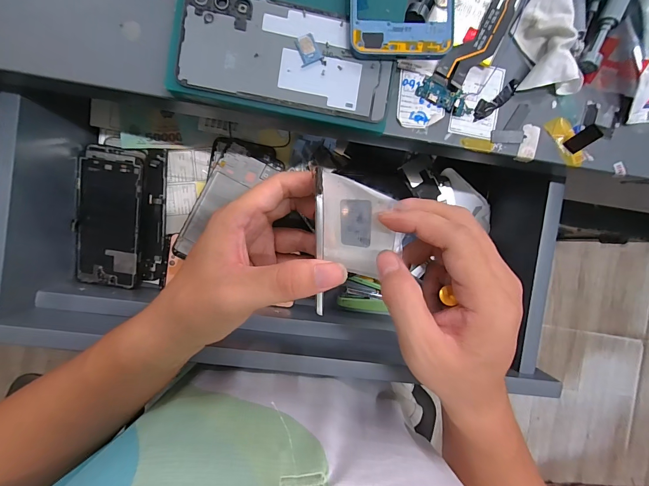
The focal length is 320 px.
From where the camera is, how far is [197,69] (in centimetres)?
23.0

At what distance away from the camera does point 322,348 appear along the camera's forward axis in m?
0.32

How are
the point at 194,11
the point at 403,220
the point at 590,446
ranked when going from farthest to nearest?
the point at 590,446 > the point at 194,11 > the point at 403,220

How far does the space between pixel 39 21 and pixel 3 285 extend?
0.743 feet

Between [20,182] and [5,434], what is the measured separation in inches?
8.24

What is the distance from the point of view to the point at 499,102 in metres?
0.27

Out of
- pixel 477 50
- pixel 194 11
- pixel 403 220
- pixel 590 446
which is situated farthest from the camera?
pixel 590 446

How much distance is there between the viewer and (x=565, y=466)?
3.478 feet

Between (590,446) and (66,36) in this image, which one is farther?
(590,446)

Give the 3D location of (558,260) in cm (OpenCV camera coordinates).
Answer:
(79.6, 5.8, 108.7)

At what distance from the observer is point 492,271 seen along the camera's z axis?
0.627ft

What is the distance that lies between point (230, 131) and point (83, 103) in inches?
6.31

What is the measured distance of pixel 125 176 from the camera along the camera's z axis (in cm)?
36.4

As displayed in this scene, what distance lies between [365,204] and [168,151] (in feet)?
0.90

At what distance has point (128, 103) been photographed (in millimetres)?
359

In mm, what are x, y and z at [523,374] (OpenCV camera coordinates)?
(210, 138, 336)

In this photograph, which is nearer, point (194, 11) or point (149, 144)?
point (194, 11)

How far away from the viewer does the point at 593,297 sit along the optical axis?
1.08m

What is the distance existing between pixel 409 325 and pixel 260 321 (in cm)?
21.6

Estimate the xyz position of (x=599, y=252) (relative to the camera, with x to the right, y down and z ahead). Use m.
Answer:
(0.935, 0.032, 1.086)

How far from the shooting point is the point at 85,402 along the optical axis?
0.739 ft

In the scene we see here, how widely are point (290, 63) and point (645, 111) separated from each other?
311 millimetres

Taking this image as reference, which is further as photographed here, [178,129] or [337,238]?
[178,129]
